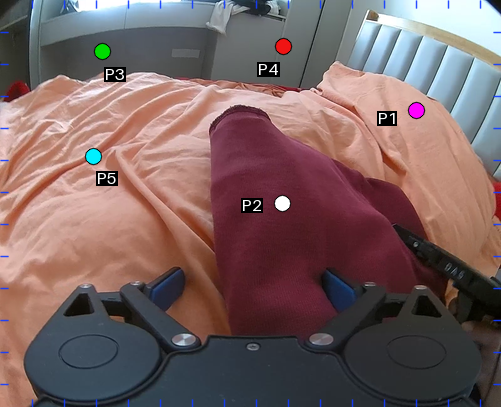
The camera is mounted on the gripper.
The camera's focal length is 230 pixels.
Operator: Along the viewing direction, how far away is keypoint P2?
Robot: approximately 15.7 cm
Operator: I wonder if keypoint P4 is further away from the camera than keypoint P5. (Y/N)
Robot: Y
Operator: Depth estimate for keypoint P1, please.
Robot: approximately 47.3 cm
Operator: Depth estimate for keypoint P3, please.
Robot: approximately 134.6 cm
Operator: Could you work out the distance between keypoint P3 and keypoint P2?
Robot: approximately 235.2 cm
